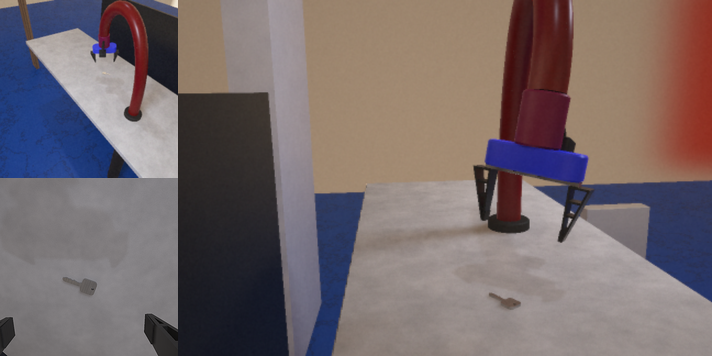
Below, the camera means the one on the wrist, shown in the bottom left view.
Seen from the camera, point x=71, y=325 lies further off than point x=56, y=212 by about 2.3 inches.
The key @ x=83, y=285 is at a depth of 8.6 inches.
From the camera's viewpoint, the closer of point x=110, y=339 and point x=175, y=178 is point x=175, y=178.
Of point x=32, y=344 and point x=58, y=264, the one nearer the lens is point x=58, y=264.
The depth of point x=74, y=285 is 8.8 inches.
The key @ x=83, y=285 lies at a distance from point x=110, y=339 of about 4.5 inches.
